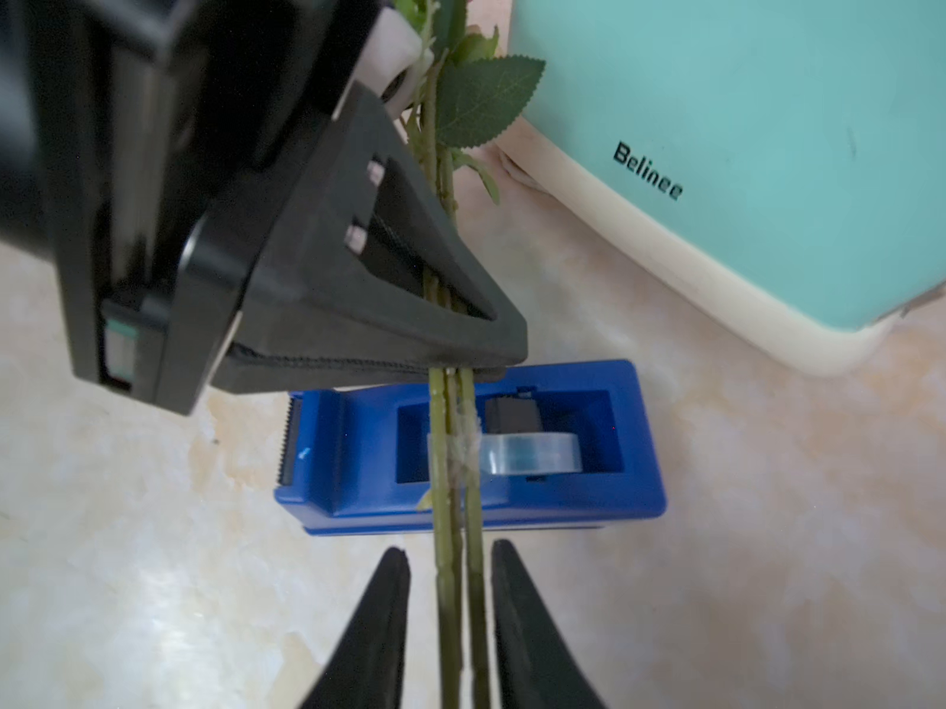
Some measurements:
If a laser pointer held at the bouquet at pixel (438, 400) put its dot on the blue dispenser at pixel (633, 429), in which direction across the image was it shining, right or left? right
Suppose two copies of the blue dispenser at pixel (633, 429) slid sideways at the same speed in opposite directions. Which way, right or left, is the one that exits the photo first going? right
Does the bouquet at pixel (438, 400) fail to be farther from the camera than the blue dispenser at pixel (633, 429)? yes
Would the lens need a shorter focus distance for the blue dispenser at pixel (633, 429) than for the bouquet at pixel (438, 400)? no
